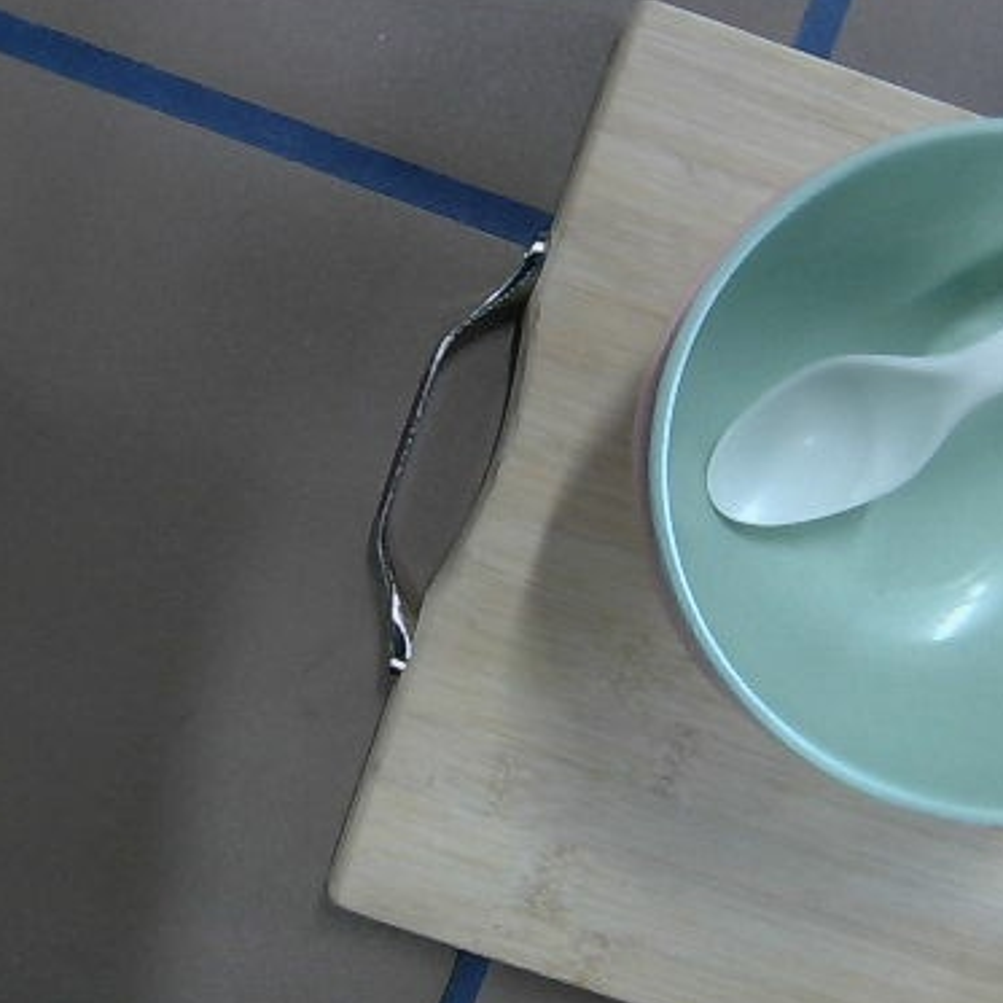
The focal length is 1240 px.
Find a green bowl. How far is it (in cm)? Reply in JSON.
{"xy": [993, 646], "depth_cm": 28.1}
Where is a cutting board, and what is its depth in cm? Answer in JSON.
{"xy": [574, 813], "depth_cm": 31.3}
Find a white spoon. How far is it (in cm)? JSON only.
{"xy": [848, 426], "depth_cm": 27.4}
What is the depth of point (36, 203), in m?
0.313
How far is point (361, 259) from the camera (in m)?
0.316
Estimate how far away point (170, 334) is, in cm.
31.5
